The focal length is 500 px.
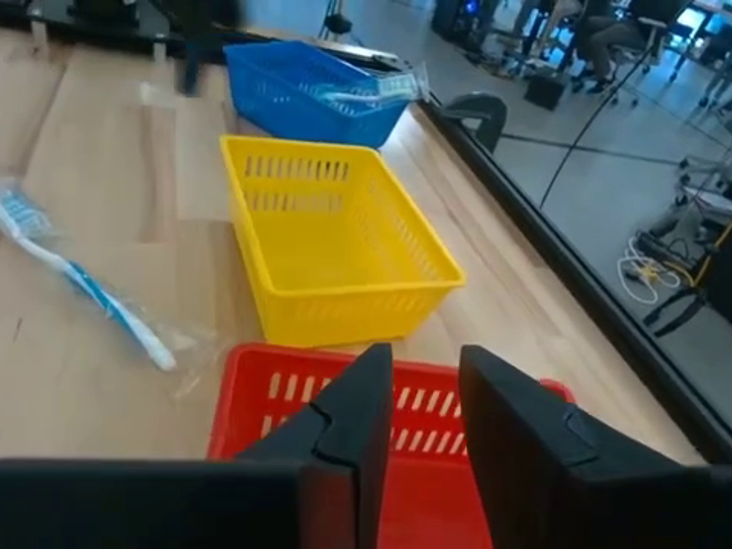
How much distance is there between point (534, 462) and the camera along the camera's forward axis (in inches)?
2.59

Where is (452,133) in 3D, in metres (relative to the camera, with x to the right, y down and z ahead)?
(0.102, -0.165, 0.577)

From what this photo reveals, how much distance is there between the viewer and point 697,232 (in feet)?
8.342

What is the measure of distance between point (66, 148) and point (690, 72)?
486.2cm

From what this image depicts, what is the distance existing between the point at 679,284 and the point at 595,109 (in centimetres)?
236.4

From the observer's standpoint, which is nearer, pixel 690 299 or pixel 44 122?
pixel 44 122

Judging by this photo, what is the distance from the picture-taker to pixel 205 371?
0.826 feet

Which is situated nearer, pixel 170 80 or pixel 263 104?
pixel 263 104

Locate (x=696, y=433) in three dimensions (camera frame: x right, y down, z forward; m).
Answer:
(0.207, 0.100, 0.298)

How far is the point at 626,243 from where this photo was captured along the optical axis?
236.8 cm

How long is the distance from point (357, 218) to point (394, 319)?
117 millimetres

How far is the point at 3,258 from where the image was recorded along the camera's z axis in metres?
0.276

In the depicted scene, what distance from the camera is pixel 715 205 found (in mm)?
2572

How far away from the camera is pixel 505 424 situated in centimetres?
7.7

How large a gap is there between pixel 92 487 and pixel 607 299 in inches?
15.58

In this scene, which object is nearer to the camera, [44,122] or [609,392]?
[609,392]

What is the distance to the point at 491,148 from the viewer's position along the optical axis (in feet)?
2.073
